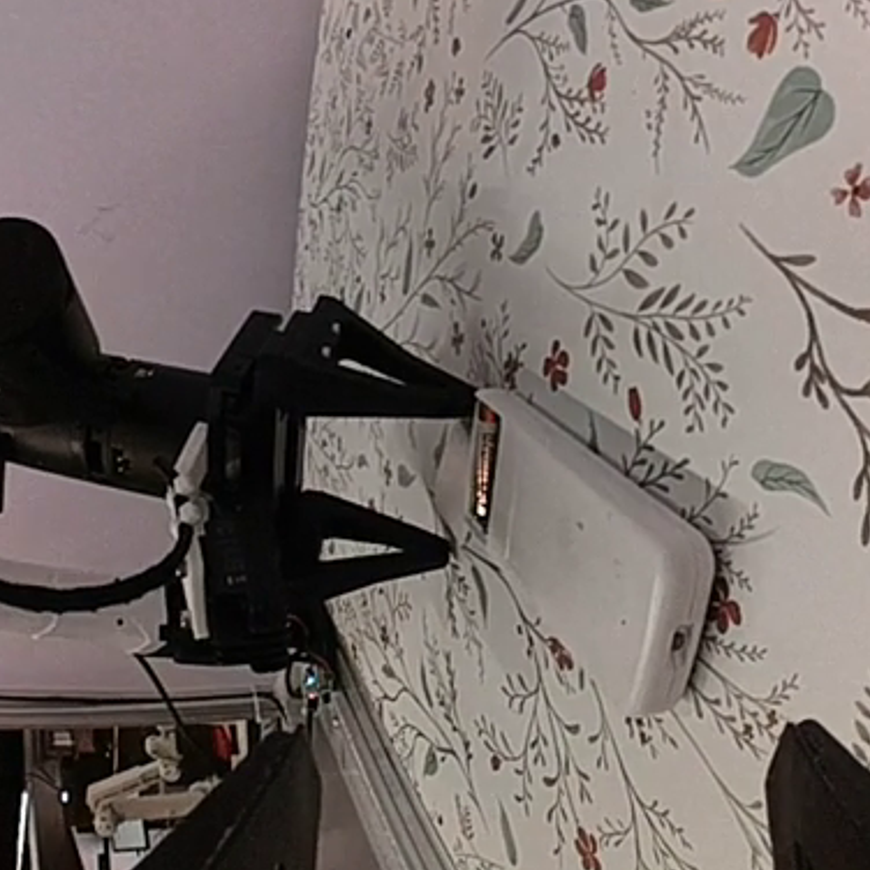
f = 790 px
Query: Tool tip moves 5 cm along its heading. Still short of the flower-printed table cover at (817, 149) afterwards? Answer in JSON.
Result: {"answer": true}
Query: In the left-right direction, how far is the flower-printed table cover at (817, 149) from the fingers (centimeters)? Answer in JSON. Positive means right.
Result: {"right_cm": 6.0}
